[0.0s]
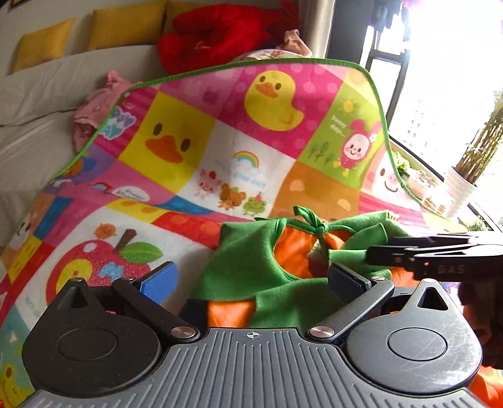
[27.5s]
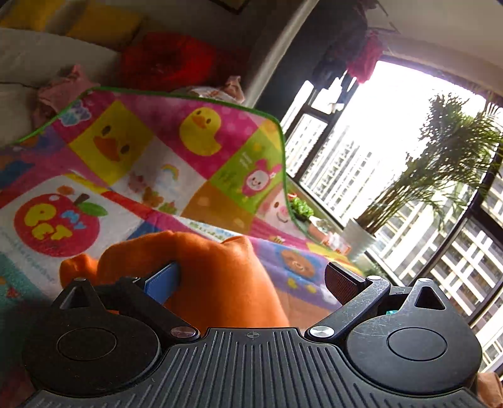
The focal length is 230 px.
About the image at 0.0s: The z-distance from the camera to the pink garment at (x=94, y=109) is 23.4 in.
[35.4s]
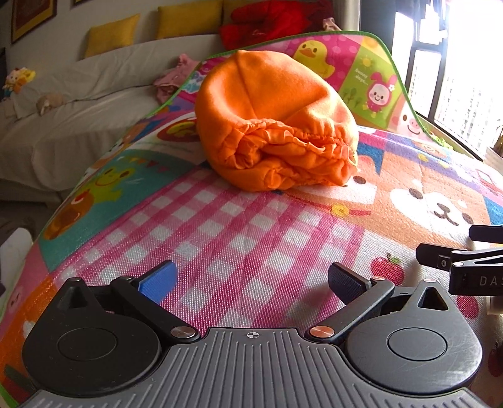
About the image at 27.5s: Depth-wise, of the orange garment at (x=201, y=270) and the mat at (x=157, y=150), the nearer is the orange garment.
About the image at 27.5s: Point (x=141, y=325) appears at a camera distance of 2.4 in.
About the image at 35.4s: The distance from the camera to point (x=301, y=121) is 8.5 in.
